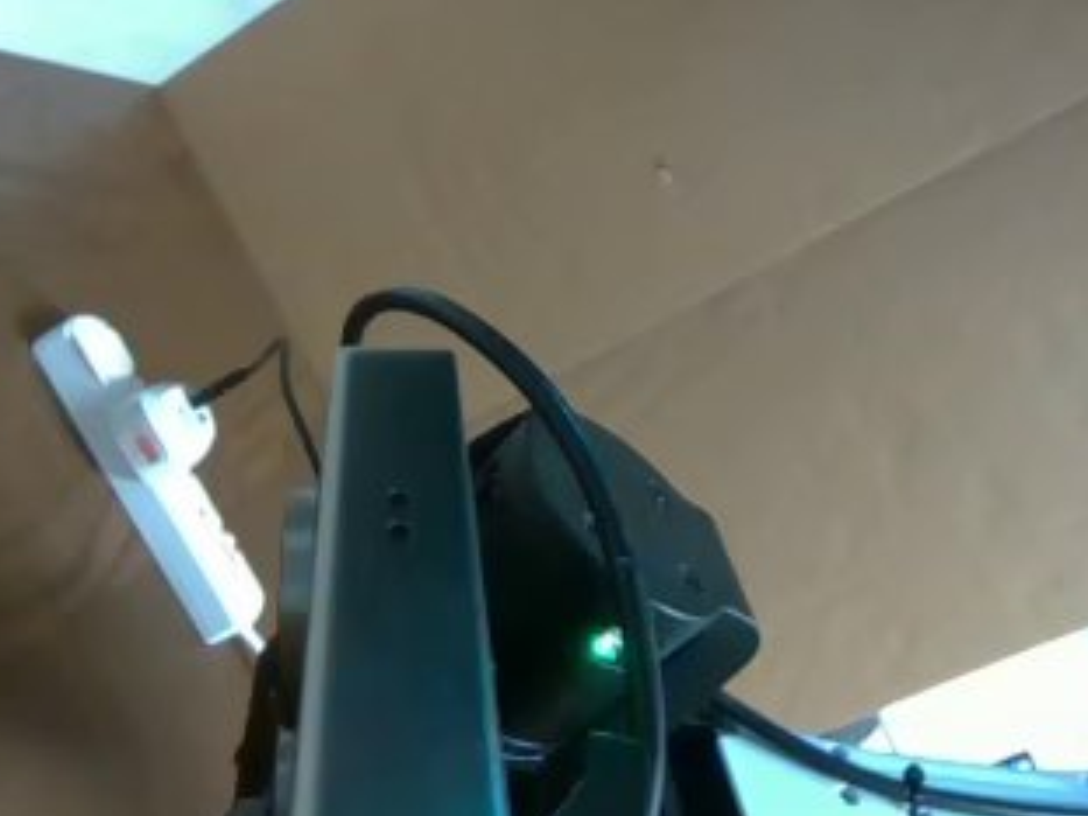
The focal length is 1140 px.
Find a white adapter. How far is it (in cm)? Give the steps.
Location: (148, 429)
Opposite edges: (79, 316), (260, 612)
Size in the image = √((260 − 79)² + (612 − 316)²) = 347 px
Physical size ≈ 20.5 cm
Depth = focal length × physical size / size in the image = 1140 × 20.5 / 347 = 67.3 cm
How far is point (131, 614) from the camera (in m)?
0.618
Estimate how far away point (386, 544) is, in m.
0.097
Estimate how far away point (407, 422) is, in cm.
11.2
